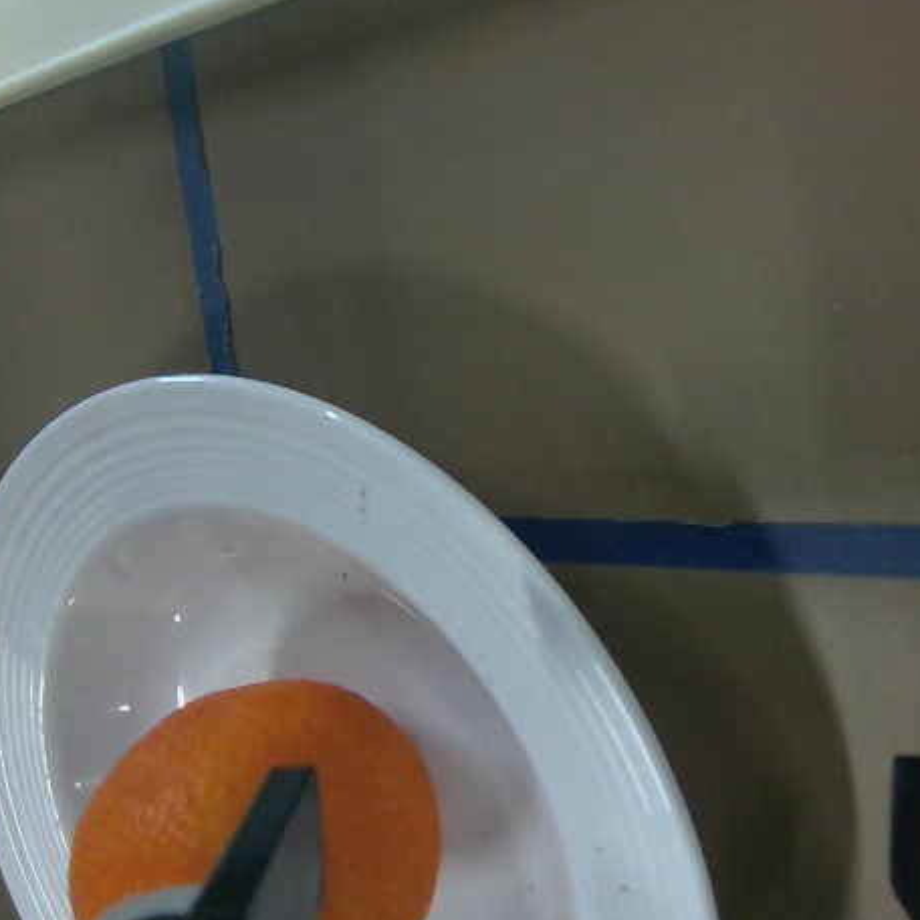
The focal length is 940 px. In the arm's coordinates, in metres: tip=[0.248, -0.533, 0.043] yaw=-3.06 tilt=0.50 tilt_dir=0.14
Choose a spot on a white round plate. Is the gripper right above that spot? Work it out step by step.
White round plate: pixel (196, 535)
Where the gripper would land: (615, 764)
Offset right in the image ≈ -0.110 m
Offset up in the image ≈ 0.030 m
Image right, in the arm's axes = (cos(yaw), sin(yaw)) = (cos(-3.06), sin(-3.06)) = (-0.997, -0.082)
Image up, in the arm's axes = (-sin(yaw), cos(yaw)) = (0.082, -0.997)
Move = offset right * image right + offset up * image up = -0.110 * (-0.997, -0.082) + 0.030 * (0.082, -0.997) = (0.112, -0.021) m
Goal = tip + move = (0.248, -0.533) + (0.112, -0.021) = (0.360, -0.554) m
Distance to move = sqrt(0.112^2 + (-0.021)^2) = 0.114 m
Lined up (within 0.02 m)? 0.114 >= 0.02, so no
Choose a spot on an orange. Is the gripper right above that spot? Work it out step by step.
Orange: pixel (156, 826)
Where the gripper would land: (615, 764)
Offset right in the image ≈ -0.084 m
Offset up in the image ≈ -0.017 m
Image right, in the arm's axes = (cos(yaw), sin(yaw)) = (cos(-3.06), sin(-3.06)) = (-0.997, -0.082)
Image up, in the arm's axes = (-sin(yaw), cos(yaw)) = (0.082, -0.997)
Move = offset right * image right + offset up * image up = -0.084 * (-0.997, -0.082) + (-0.017) * (0.082, -0.997) = (0.082, 0.024) m
Goal = tip + move = (0.248, -0.533) + (0.082, 0.024) = (0.330, -0.509) m
Distance to move = sqrt(0.082^2 + 0.024^2) = 0.085 m
Lined up (within 0.02 m)? 0.085 >= 0.02, so no
